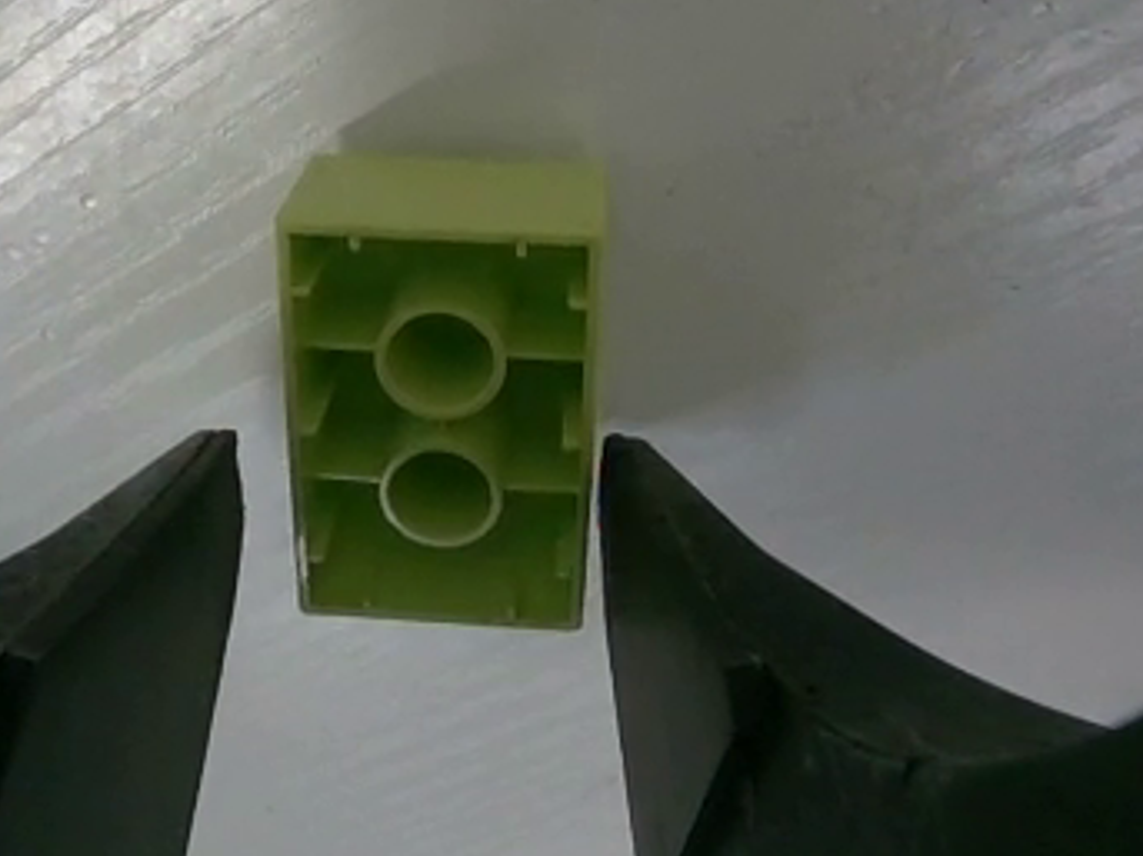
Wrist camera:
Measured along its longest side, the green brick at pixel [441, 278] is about 0.049 meters.
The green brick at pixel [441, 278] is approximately 0.031 meters in width.
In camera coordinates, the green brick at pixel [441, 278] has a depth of 0.131 meters.
